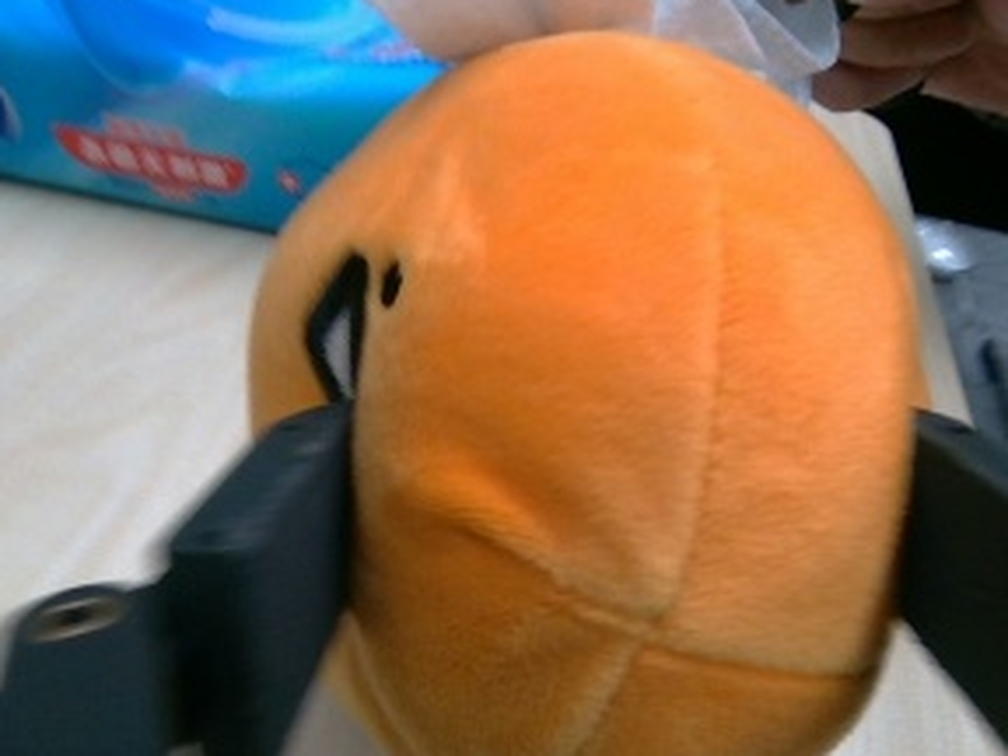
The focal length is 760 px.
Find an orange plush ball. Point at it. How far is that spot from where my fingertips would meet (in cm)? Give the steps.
Where the fingertips would meet: pixel (615, 443), depth ≈ 11.2 cm
Orange plush ball: pixel (586, 281), depth ≈ 7.1 cm
Ahead = object depth - fingertip depth = 7.1 - 11.2 = -4.1 cm
Right of the fingertips ≈ -0.7 cm
Down from the fingertips ≈ -1.8 cm
Straight-line distance = √(ahead² + right² + down²) = √((-4.1)² + (-0.7)² + (-1.8)²) = 4.5 cm
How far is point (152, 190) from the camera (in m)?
0.247
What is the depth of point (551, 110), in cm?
8.0
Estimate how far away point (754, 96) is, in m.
0.084
